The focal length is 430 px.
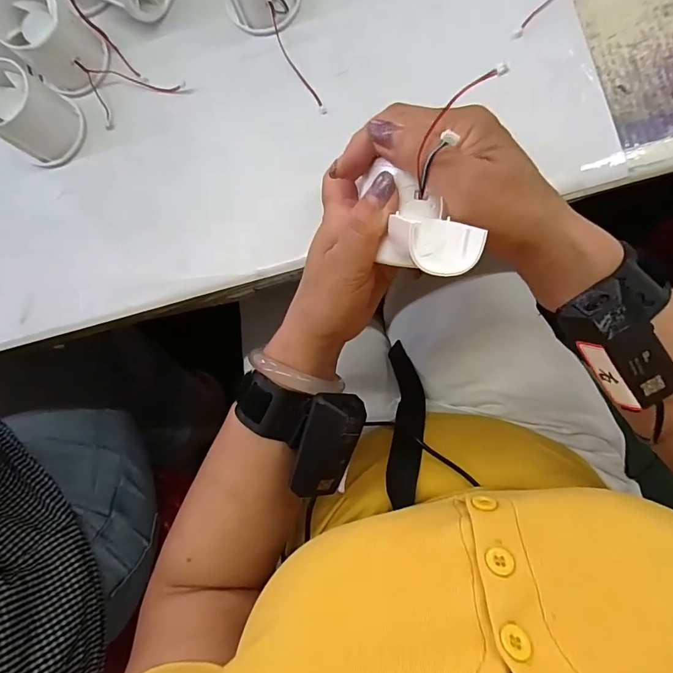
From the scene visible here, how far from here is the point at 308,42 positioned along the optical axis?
328 mm

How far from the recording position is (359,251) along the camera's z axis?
0.778ft

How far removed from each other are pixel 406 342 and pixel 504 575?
0.278 meters

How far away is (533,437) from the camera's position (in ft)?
1.190

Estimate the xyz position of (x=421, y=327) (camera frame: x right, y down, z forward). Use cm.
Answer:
(8.8, -1.0, 43.5)

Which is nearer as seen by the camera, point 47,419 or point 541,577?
point 541,577

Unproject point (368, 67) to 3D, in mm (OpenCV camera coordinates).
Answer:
(25, -208, 326)

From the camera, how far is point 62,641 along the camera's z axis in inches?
16.99

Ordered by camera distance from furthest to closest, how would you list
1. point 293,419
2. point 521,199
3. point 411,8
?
point 411,8 → point 293,419 → point 521,199

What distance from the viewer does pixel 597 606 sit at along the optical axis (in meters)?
0.175

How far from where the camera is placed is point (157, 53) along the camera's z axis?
343mm

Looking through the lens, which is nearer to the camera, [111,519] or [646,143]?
[646,143]

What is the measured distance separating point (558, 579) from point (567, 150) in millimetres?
270

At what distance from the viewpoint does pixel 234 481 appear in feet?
0.972

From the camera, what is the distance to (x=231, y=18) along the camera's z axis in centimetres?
33.6

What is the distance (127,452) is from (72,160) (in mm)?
362

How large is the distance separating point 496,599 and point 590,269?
0.169 m

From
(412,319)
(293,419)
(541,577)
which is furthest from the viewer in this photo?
(412,319)

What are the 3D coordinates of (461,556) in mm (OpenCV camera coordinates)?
(60, 104, 204)

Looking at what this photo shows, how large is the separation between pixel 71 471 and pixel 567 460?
52.8 centimetres

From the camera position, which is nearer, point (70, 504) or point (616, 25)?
point (616, 25)

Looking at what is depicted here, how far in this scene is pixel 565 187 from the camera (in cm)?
29.6

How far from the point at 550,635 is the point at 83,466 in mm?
522
